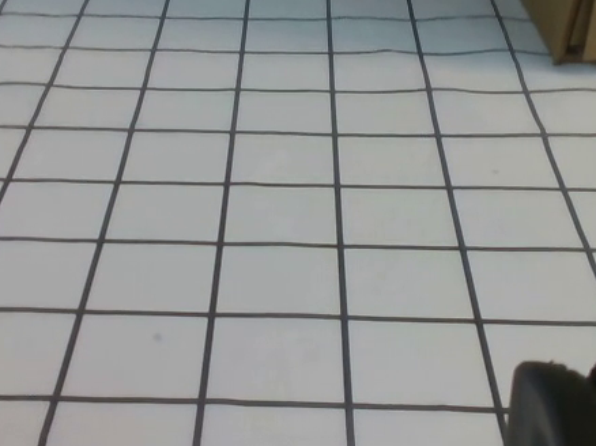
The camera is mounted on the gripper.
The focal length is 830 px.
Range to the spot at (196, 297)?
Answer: Roughly 304mm from the viewpoint.
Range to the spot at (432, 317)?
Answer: Roughly 298mm from the viewpoint.
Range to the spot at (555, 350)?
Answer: Roughly 287mm from the viewpoint.
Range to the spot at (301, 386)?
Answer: Roughly 273mm from the viewpoint.
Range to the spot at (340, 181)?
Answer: Roughly 360mm from the viewpoint.
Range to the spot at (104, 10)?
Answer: Roughly 485mm from the viewpoint.
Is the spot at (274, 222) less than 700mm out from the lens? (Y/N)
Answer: Y.
